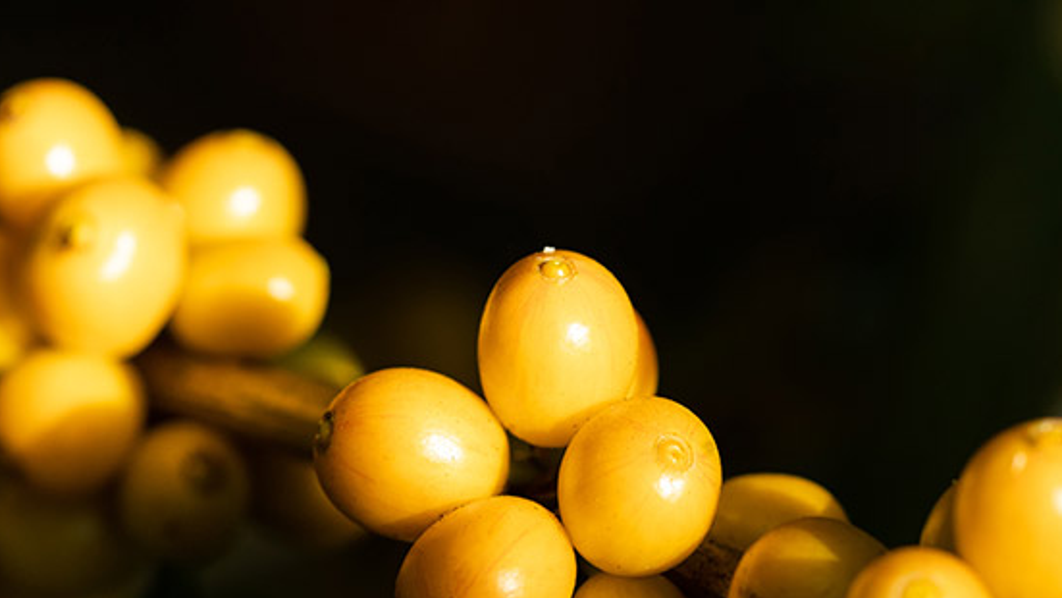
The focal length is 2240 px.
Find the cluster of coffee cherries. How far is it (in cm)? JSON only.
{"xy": [101, 311], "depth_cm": 18.6}
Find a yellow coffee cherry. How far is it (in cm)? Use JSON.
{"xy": [1049, 517], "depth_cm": 14.1}
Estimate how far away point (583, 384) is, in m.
0.162
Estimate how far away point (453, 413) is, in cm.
16.1
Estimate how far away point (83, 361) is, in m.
0.193
